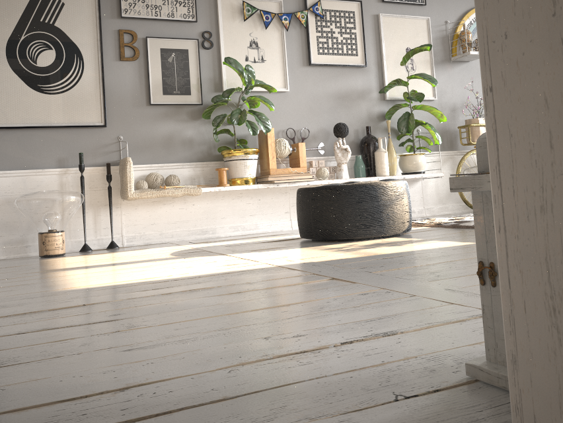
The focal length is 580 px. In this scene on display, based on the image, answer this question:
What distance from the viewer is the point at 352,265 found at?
2401 mm

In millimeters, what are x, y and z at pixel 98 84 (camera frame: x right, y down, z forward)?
(-1351, -933, 4249)

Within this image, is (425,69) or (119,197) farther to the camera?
(425,69)

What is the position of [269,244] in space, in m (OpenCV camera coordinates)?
(-0.07, 0.20, 3.65)

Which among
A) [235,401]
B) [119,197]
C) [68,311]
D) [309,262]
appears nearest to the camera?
[235,401]

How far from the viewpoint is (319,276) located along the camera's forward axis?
218 cm

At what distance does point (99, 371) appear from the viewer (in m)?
1.15

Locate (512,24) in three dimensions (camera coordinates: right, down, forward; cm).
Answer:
(21, -17, 53)

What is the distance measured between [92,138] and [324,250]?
214 cm

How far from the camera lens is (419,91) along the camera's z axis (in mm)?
5428

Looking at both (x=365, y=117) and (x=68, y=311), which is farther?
(x=365, y=117)

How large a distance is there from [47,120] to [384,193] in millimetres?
2419

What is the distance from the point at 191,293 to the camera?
6.57 ft

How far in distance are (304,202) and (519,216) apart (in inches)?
121

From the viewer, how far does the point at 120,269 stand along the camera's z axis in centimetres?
289

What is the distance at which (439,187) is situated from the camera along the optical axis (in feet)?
18.2

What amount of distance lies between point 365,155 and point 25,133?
271 cm

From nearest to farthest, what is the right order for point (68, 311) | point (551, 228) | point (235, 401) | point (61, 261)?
1. point (551, 228)
2. point (235, 401)
3. point (68, 311)
4. point (61, 261)

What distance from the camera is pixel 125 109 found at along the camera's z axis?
4.35 metres

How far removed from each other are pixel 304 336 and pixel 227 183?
136 inches

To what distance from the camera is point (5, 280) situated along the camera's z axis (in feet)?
9.11

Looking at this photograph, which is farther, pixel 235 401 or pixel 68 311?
pixel 68 311

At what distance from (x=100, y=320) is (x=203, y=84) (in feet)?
10.6
